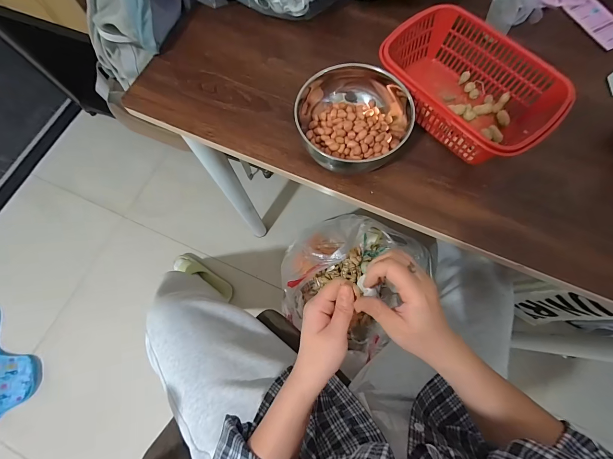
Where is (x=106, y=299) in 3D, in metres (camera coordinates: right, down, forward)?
(-0.782, 0.273, 1.109)

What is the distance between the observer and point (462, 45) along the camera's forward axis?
36.6 cm

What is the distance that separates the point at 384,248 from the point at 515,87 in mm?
487

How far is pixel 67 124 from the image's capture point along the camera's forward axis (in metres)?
1.214

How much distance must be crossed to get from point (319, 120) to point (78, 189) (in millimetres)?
1362

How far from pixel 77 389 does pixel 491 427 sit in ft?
4.280

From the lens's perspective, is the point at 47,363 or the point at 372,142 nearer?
the point at 372,142

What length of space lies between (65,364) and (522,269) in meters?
1.370

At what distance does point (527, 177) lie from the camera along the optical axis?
357 millimetres

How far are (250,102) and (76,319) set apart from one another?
44.26 inches

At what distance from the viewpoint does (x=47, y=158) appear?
119.4 centimetres

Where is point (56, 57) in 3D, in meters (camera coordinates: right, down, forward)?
(-0.889, -0.614, 1.012)

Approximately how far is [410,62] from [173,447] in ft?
2.499

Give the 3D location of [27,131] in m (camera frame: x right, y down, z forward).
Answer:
(-1.258, -0.445, 1.281)

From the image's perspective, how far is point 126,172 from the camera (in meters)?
1.348

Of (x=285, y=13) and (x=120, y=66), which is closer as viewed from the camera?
(x=285, y=13)

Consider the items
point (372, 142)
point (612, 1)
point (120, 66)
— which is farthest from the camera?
point (120, 66)

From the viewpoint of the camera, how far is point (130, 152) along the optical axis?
4.378 feet

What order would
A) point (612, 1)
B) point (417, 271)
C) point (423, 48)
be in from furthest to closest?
point (612, 1)
point (423, 48)
point (417, 271)

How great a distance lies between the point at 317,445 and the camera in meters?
0.370

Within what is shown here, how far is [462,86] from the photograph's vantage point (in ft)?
1.263

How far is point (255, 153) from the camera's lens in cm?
37.1

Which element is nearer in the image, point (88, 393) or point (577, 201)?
point (577, 201)
